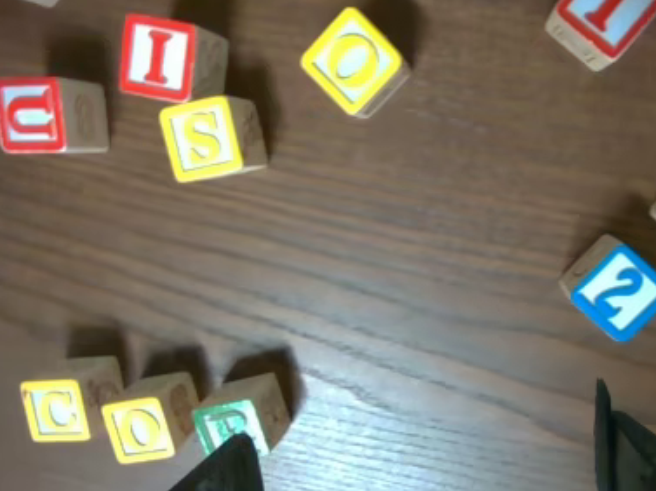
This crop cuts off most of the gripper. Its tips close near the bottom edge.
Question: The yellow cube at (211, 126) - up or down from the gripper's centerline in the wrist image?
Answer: up

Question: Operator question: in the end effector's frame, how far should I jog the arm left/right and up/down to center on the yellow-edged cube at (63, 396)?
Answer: left 0.161 m and down 0.091 m

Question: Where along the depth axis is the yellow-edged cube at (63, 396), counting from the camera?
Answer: 0.256 m

